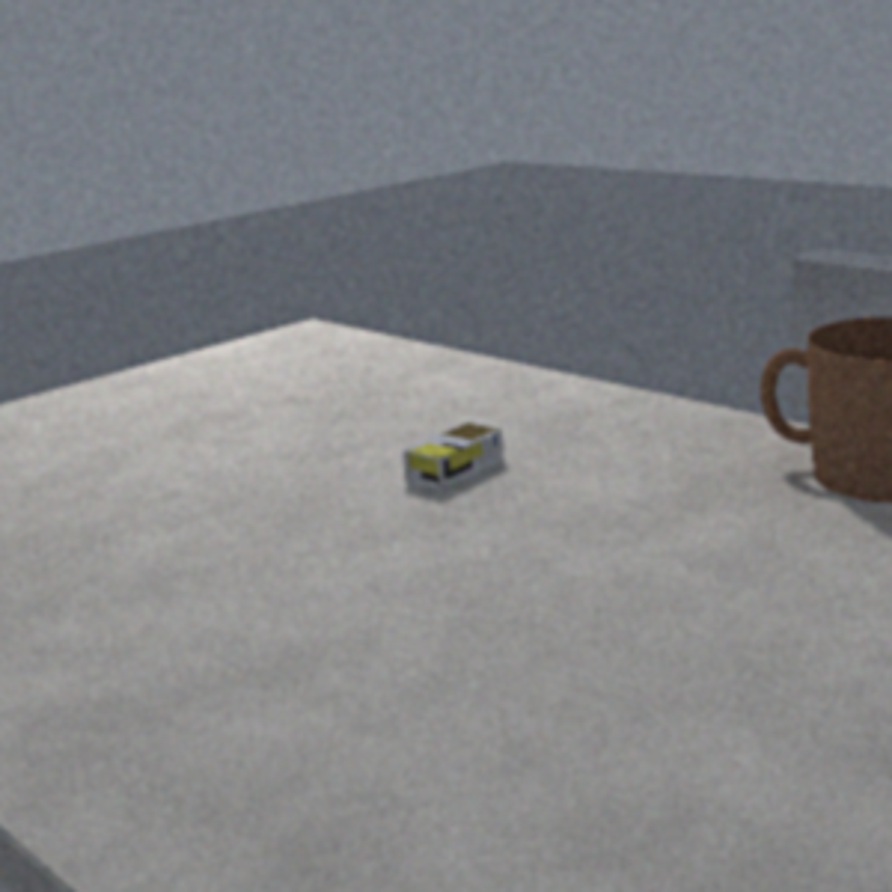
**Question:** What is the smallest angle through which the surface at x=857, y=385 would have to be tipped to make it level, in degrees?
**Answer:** 89 deg

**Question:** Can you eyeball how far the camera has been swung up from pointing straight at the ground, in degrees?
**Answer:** 70 deg

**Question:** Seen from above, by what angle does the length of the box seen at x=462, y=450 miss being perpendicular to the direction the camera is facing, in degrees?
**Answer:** 48 deg

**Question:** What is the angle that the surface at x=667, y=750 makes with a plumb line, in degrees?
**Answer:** 90 deg

